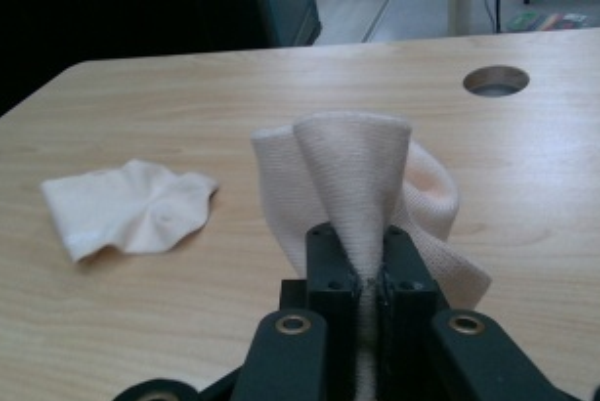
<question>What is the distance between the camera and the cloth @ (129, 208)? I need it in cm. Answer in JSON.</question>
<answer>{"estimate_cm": 30.3}</answer>
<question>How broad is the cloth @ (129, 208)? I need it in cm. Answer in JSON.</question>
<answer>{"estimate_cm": 11.2}</answer>
